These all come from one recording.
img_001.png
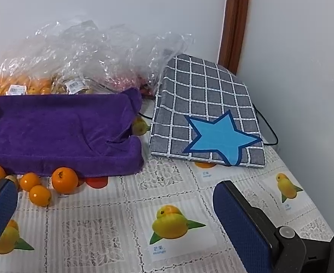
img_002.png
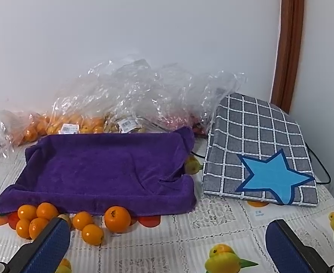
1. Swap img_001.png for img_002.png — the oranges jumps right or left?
right
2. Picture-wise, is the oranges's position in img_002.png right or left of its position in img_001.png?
right
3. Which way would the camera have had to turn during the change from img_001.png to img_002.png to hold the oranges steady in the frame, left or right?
right
